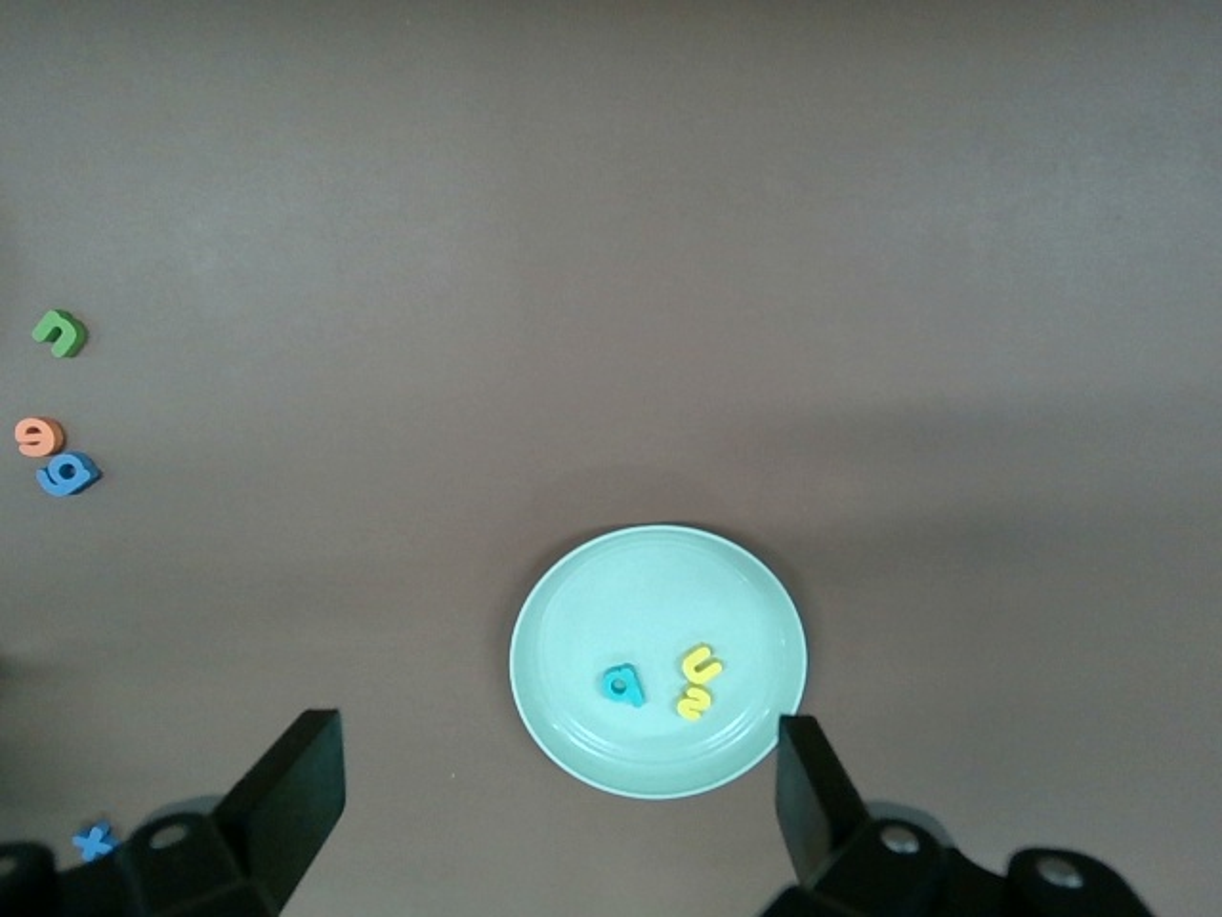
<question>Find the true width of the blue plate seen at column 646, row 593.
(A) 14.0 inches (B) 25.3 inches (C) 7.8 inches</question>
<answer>(C) 7.8 inches</answer>
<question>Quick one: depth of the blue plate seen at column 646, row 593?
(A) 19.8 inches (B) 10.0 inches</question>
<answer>(A) 19.8 inches</answer>
